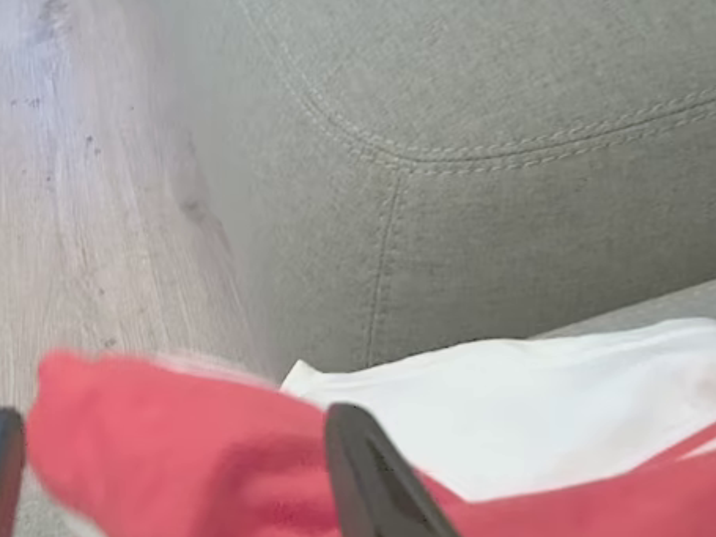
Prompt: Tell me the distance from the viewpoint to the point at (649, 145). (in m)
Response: 0.347 m

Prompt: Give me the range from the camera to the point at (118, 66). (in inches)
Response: 41.2 in

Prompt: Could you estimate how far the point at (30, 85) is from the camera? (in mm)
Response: 1038 mm

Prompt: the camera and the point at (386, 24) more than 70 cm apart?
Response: no

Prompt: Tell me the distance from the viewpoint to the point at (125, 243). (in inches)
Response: 31.4 in

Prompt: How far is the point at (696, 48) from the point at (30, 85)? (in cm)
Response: 91.3 cm

